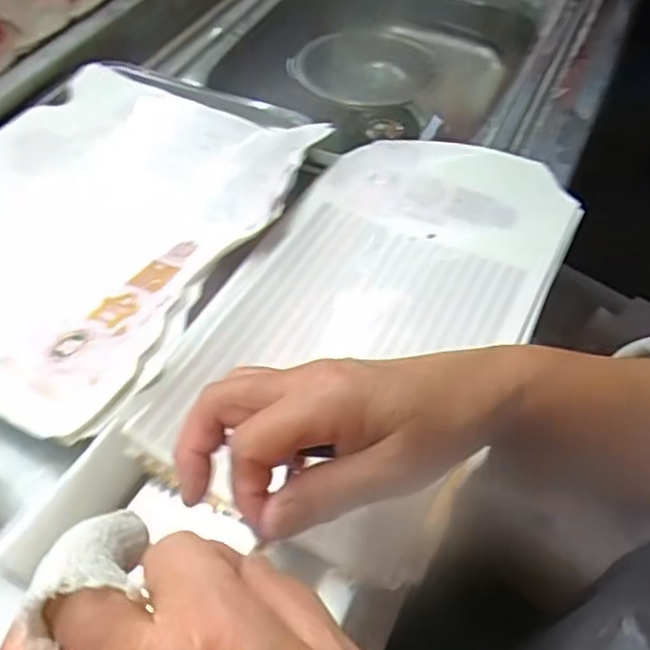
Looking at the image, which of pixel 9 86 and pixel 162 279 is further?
pixel 9 86

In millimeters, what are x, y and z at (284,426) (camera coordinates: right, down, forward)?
(-15, 39, 246)

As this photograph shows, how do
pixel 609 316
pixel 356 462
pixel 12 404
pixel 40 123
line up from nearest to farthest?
pixel 356 462 → pixel 12 404 → pixel 40 123 → pixel 609 316

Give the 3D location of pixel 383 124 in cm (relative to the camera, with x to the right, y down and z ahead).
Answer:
(6.8, -23.4, 75.4)

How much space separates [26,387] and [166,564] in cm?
23.4

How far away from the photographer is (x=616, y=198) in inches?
40.12

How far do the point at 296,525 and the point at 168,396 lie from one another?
0.15m

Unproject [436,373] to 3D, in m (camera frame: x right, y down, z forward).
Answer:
(0.046, 0.020, 0.265)

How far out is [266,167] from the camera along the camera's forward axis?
50.7 cm

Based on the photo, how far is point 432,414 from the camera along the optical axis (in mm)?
247

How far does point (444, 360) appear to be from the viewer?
10.95 inches

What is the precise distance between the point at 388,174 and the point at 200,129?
17.3cm

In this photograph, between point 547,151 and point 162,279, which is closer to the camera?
point 162,279

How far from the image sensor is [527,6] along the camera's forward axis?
0.95m

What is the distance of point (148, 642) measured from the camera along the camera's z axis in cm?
17.9

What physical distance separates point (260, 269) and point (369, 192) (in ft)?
0.42

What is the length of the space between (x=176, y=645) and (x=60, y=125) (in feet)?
1.73

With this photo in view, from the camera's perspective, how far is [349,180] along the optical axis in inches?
21.06

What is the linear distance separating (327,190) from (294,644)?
1.298 feet

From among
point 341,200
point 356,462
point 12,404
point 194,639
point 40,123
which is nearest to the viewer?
point 194,639

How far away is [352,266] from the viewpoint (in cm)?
47.4

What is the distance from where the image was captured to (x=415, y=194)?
0.53 metres

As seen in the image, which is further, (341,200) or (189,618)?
(341,200)
